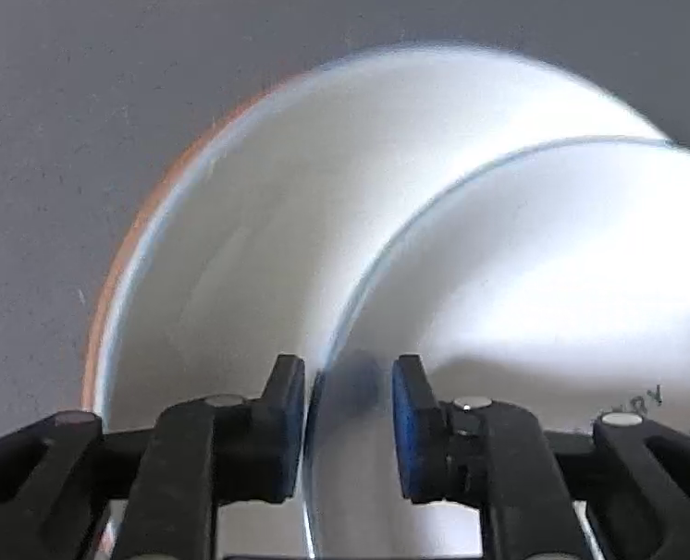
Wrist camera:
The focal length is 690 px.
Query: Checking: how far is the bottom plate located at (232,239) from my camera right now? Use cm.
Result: 15.8 centimetres
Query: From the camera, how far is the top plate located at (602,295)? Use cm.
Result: 18.1 centimetres
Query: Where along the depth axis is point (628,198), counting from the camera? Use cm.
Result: 17.2 centimetres
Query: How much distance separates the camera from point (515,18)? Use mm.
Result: 250 millimetres
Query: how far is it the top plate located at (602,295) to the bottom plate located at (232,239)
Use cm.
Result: 10.1 centimetres
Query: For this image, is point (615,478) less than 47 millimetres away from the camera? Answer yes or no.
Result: no
